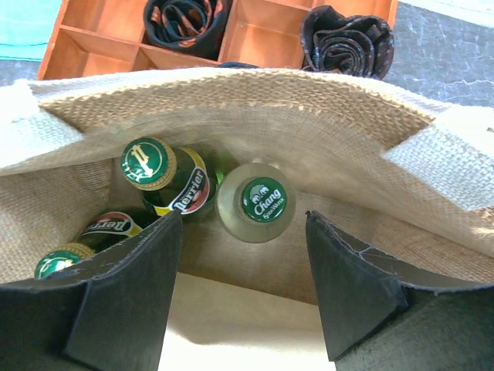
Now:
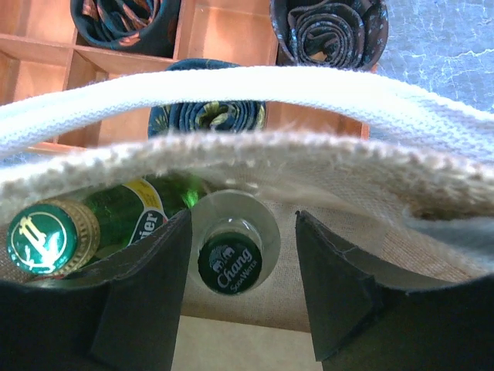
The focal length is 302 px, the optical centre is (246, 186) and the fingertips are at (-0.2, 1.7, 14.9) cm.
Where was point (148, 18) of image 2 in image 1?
[200, 28]
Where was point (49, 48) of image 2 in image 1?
[118, 44]
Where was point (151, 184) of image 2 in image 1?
[198, 152]
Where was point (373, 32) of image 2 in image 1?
[382, 55]
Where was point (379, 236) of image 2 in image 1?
[375, 226]
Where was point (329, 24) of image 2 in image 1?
[346, 46]
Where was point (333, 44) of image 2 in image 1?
[348, 62]
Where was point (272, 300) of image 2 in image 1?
[278, 273]
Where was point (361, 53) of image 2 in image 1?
[370, 71]
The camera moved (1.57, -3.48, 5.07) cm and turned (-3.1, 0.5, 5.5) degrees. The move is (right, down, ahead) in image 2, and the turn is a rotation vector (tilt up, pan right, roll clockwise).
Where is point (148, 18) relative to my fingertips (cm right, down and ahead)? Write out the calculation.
In image 1: (200, 28)
Lens distortion: small
Without the rotation = (200, 28) rotated by (3.1, -0.5, -5.5) degrees = (180, 12)
Parallax in x = 180 - 148 = 32 px
Pixels from centre = 180 - 246 = -66 px
Depth = (focal length · move right - pixels from centre · move ahead) / parallax = (302 · 1.57 - (-66) · 5.07) / 32 = (474.14 - (-334.62)) / 32 = 808.76 / 32 = 25.3 cm
Right of the camera ≈ -8.3 cm
Down from the camera ≈ -14.3 cm
Offset = (right, down, depth) - fingertips = (-8.3, -14.3, 25.3) - (-0.2, 1.7, 14.9) = (-8.1, -16.0, 10.4) cm
Between the fingers? no
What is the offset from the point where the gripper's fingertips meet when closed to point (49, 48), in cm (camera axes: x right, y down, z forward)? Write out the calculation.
In image 1: (118, 44)
Lens distortion: small
Without the rotation = (118, 44) rotated by (3.1, -0.5, -5.5) degrees = (97, 37)
Parallax in x = 97 - 49 = 48 px
Pixels from centre = 97 - 246 = -149 px
Depth = (focal length · move right - pixels from centre · move ahead) / parallax = (302 · 1.57 - (-149) · 5.07) / 48 = (474.14 - (-755.43)) / 48 = 1229.57 / 48 = 25.6 cm
Right of the camera ≈ -16.9 cm
Down from the camera ≈ -11.9 cm
Offset = (right, down, depth) - fingertips = (-16.9, -11.9, 25.6) - (-0.2, 1.7, 14.9) = (-16.7, -13.6, 10.7) cm
Between the fingers? no
